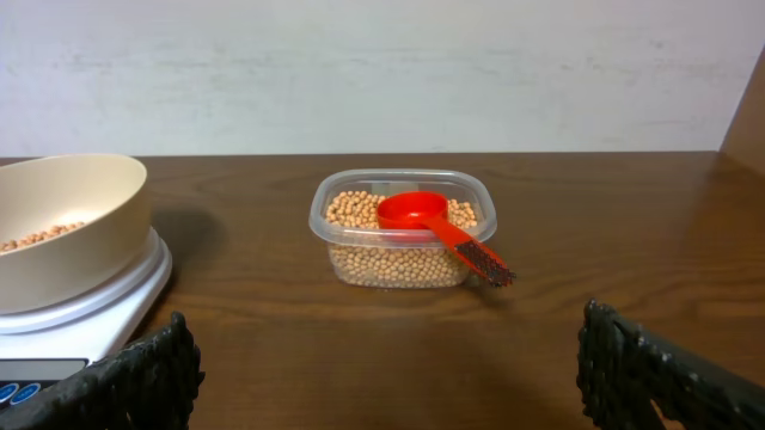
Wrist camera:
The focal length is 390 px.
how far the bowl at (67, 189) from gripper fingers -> 40.0 centimetres
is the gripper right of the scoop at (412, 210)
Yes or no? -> no
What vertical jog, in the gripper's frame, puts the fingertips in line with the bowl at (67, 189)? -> 5.9 centimetres down
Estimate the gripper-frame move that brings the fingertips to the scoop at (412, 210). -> 2.9 centimetres to the right, 7.4 centimetres down, 25.1 centimetres forward
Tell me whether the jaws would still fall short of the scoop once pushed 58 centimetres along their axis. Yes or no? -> no
